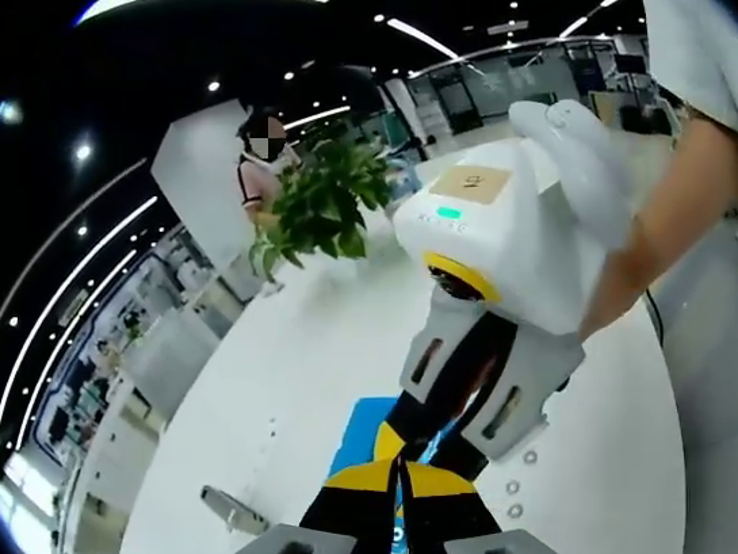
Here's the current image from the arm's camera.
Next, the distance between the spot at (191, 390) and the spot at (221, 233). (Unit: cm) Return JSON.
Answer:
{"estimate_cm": 259.2}
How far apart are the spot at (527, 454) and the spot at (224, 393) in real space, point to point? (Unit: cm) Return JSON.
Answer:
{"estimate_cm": 71.7}
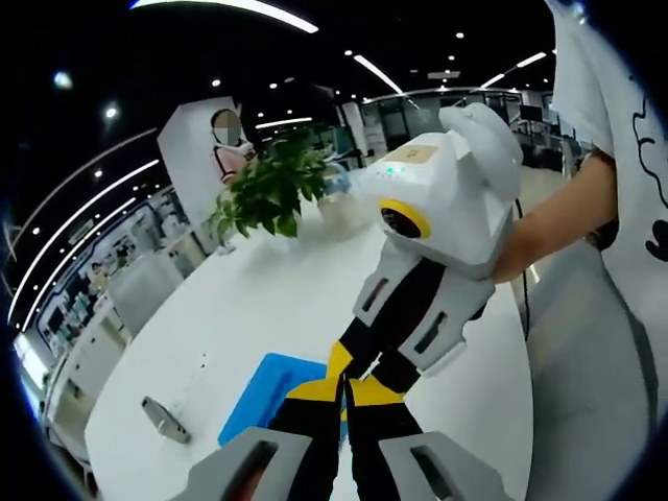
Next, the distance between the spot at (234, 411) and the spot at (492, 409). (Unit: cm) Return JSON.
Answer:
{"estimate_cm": 33.6}
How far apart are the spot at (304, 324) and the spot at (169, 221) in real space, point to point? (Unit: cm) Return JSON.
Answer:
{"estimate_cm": 324.4}
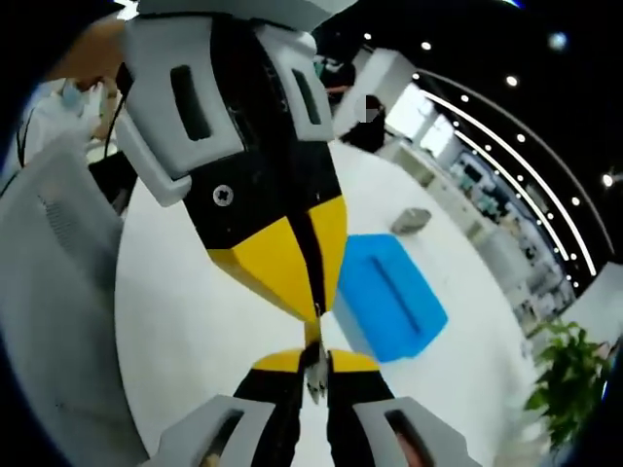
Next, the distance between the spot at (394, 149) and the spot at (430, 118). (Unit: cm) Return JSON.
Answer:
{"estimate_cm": 283.5}
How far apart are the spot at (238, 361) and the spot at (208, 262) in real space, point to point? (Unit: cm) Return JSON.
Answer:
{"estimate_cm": 11.3}
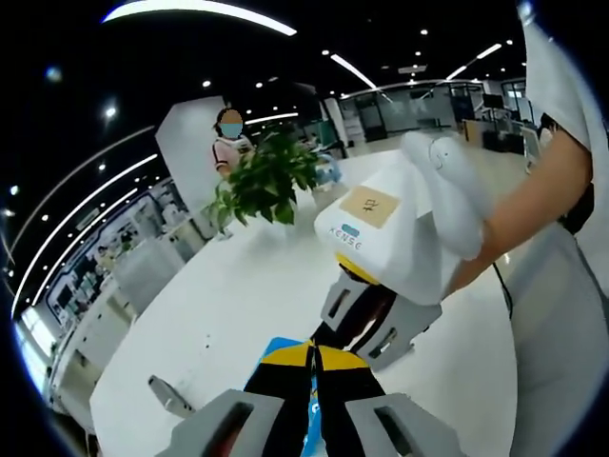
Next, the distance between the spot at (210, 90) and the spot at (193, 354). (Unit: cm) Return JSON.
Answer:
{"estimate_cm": 356.7}
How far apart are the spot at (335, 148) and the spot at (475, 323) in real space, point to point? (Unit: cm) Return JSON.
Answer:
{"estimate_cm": 181.7}
